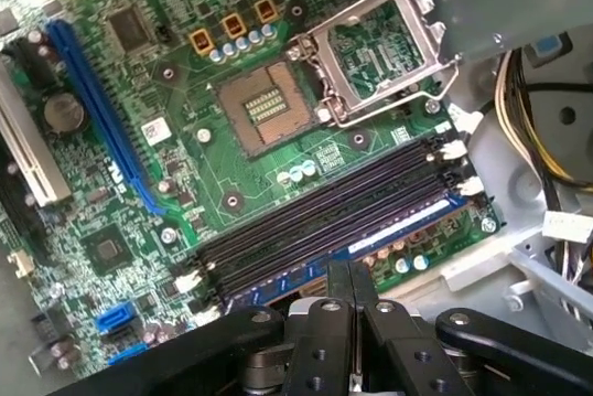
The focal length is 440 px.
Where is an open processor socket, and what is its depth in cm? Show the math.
Location: (265, 105)
Endpoints: (248, 74), (283, 141)
Span in pixels = √((283 − 248)² + (141 − 74)²) = 76 px
Actual span ≈ 4.0 cm
Depth = focal length × actual span ÷ span in pixels = 440 × 4.0 ÷ 76 = 23.2 cm
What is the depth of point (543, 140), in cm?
24.6
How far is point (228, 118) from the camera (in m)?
0.228
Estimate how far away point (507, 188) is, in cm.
24.8
